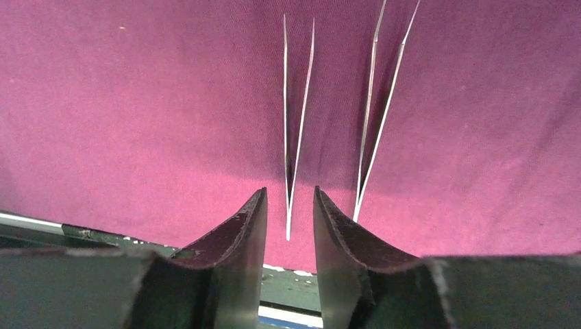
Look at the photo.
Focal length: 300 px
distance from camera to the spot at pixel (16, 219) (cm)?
About 21.8 centimeters.

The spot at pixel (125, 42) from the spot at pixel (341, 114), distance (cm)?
I get 10.7 centimeters.

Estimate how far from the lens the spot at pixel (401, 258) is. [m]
0.071 meters or so.

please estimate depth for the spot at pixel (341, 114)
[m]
0.138 meters.

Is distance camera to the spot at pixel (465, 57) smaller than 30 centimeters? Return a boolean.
True

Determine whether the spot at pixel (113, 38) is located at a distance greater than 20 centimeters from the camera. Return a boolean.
False

